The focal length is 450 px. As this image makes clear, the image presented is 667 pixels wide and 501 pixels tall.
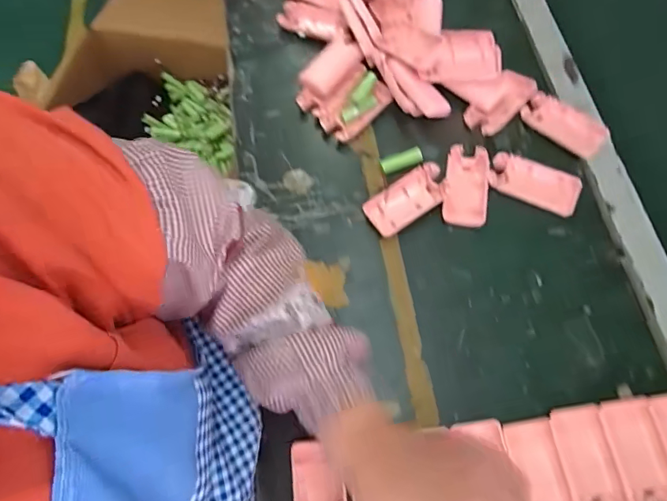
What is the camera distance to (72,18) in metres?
1.806

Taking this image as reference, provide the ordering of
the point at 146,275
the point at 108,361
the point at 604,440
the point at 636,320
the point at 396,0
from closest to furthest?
the point at 108,361, the point at 146,275, the point at 604,440, the point at 636,320, the point at 396,0

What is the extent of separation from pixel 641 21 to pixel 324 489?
1.271 meters

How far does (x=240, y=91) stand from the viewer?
0.579m

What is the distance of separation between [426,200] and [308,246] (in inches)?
5.46

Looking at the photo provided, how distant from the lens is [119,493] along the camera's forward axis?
206 millimetres

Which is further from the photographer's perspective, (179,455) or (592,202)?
(592,202)

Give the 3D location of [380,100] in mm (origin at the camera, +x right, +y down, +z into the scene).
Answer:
(57, -182, 544)

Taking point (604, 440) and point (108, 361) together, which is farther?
point (604, 440)

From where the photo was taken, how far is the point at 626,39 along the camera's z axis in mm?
1120

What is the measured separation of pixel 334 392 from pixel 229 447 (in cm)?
12.5

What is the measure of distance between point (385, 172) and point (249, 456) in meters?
0.327

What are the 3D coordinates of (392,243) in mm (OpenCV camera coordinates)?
(63, -7, 484)

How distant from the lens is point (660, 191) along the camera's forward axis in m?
1.255

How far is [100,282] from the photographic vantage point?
20.8 cm

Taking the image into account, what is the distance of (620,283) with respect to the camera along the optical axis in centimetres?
46.5

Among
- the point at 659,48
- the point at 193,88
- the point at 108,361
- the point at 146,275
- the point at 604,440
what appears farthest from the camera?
the point at 659,48

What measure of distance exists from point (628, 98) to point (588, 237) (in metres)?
0.964

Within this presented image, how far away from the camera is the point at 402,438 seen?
0.918 feet

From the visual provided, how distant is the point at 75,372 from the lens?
181 mm

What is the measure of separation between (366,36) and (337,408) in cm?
45.7

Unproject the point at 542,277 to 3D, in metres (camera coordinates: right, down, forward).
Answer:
(0.219, 0.028, 0.470)

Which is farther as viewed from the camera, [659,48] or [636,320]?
[659,48]
